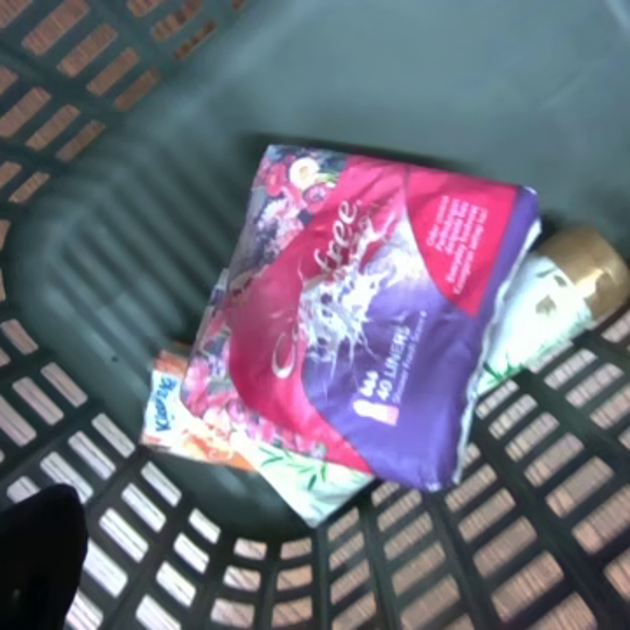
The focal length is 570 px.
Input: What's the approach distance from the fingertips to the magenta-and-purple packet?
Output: Around 13.4 centimeters.
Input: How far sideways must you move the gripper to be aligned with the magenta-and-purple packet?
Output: 0.4 centimeters left.
